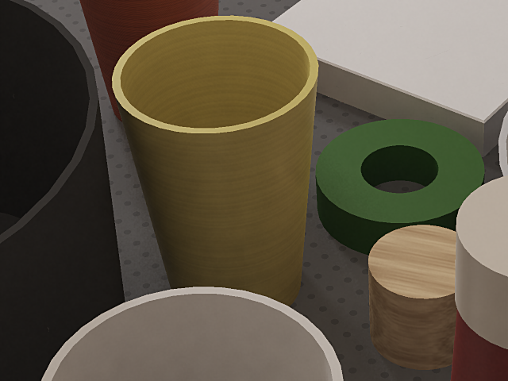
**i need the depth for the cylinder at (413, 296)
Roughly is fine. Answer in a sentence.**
From the look of it, the cylinder at (413, 296) is 53 cm from the camera.

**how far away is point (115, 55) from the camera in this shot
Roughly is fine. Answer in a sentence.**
The estimated depth of point (115, 55) from the camera is 66 cm.

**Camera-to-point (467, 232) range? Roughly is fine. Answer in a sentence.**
Point (467, 232) lies at roughly 26 cm from the camera.

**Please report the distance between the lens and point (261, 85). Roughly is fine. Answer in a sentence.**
The distance between the lens and point (261, 85) is 57 cm.

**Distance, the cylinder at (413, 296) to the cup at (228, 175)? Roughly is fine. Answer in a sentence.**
The real-world distance between the cylinder at (413, 296) and the cup at (228, 175) is approximately 8 cm.

